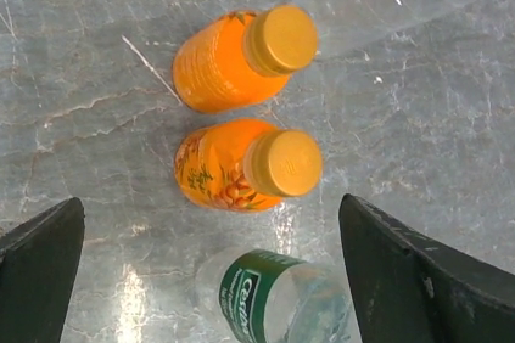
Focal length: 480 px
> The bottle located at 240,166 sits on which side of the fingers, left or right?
Right.
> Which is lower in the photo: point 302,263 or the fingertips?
Point 302,263.
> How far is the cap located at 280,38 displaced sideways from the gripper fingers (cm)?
Right by 3.9 cm.
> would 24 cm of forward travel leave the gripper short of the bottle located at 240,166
Nope.
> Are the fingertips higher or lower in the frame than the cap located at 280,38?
Lower.
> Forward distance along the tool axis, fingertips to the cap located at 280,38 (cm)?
14.4 cm.
